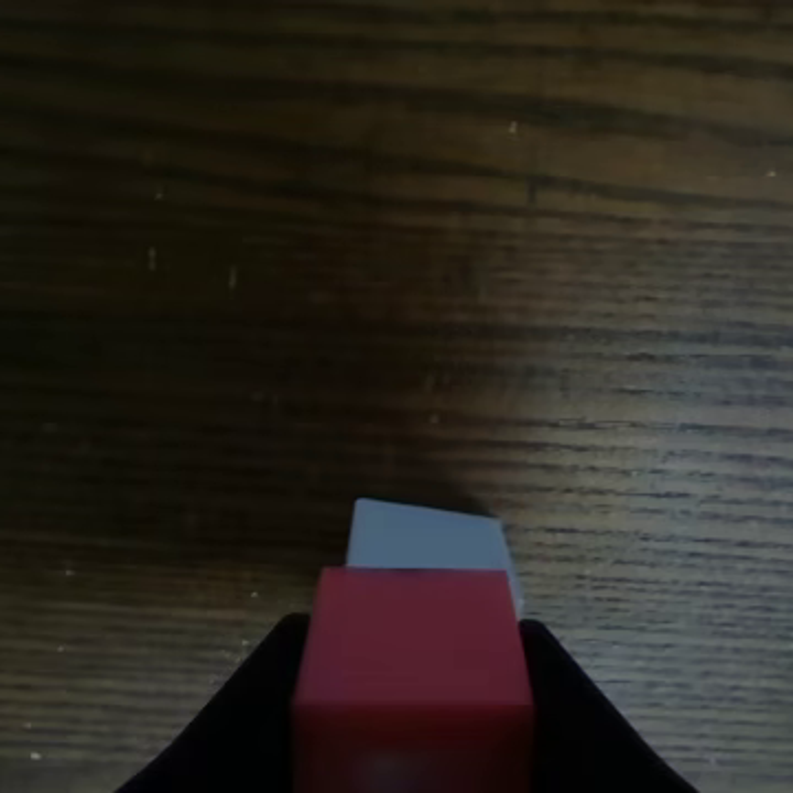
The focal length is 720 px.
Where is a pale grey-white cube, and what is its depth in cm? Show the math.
Position in the image: (430, 536)
Endpoints: (351, 527), (513, 563)
Size in pixels = √((513 − 351)² + (563 − 527)²) = 166 px
True size ≈ 2.8 cm
Distance from the camera = focal length × true size ÷ size in pixels = 720 × 2.8 ÷ 166 = 12.1 cm
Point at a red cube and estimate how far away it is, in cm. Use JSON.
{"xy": [413, 659], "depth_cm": 8.2}
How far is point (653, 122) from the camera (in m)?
0.110
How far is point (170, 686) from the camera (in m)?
0.134
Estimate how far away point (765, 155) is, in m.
0.112
